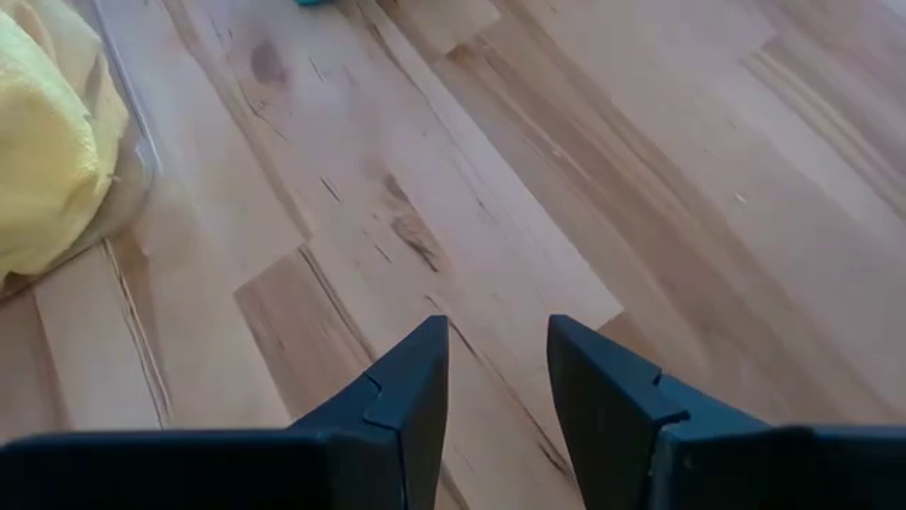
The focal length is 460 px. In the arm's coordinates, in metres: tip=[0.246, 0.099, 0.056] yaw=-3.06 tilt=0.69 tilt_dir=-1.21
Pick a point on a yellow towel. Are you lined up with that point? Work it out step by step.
Yellow towel: pixel (64, 114)
Going straight down, the gripper lands at: (530, 358)
Offset right in the image ≈ -0.201 m
Offset up in the image ≈ 0.107 m
Image right, in the arm's axes = (cos(yaw), sin(yaw)) = (cos(-3.06), sin(-3.06)) = (-0.997, -0.082)
Image up, in the arm's axes = (-sin(yaw), cos(yaw)) = (0.082, -0.997)
Move = offset right × image right + offset up × image up = -0.201 × (-0.997, -0.082) + 0.107 × (0.082, -0.997) = (0.209, -0.090) m
Goal = tip + move = (0.246, 0.099) + (0.209, -0.090) = (0.455, 0.009) m
Distance to move = √(0.209² + (-0.090)²) = 0.228 m
Lined up (within 0.02 m)? 0.228 ≥ 0.02, so no
